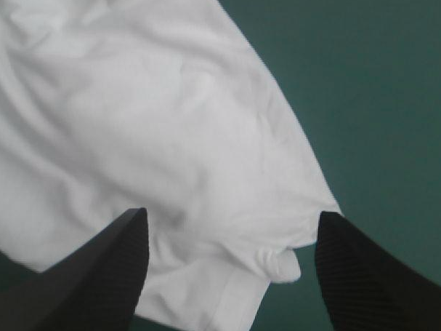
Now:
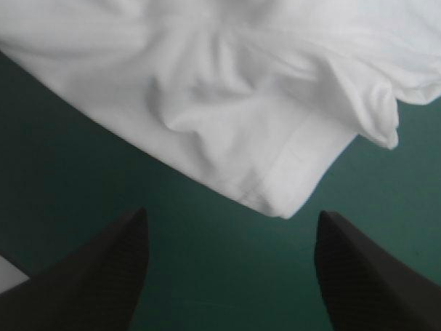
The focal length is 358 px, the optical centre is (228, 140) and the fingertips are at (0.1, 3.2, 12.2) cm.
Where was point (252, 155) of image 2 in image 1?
[200, 303]
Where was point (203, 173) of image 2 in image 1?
[171, 320]
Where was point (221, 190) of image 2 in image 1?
[187, 329]
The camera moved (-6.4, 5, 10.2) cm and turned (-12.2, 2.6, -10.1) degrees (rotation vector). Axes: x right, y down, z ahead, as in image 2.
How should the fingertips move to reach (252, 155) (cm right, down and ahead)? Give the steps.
Match in image 1: (200, 303)
Lens distortion: small
Without the rotation = (200, 303) rotated by (12.2, -2.6, 10.1) degrees = (166, 211)
Disparity in x = 166 - 252 = -86 px
Pixels from centre = 166 - 228 = -62 px
Depth = (focal length * move right - pixels from centre * move ahead) / disparity = (358 * (-6.4) - (-62) * 10.2) / (-86) = (-2291.2 - (-632.4)) / (-86) = -1658.8 / (-86) = 19.3 cm
Right of the camera = (x - centre x) * depth / focal length = (252 - 228) * 19.3 / 358 = 1.3 cm
Down from the camera = (y - centre y) * depth / focal length = (155 - 140) * 19.3 / 358 = 0.8 cm
From the fingertips = (right, down, depth) - fingertips = (1.3, 0.8, 19.3) - (0.1, 3.2, 12.2) = (1.2, -2.4, 7.1) cm
Would the fingertips close on that exact spot? no
